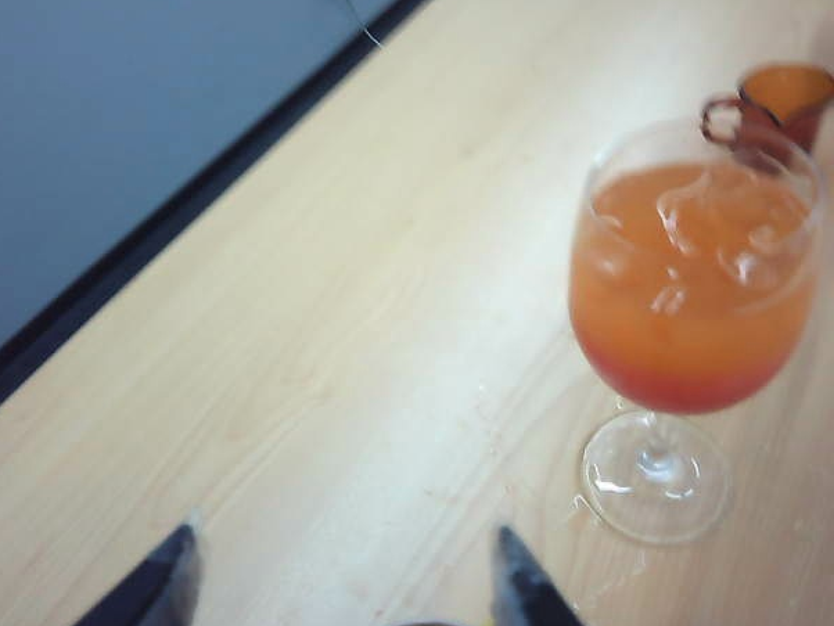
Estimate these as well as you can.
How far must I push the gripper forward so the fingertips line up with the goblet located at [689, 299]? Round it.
approximately 0.10 m

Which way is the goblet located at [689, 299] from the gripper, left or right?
right

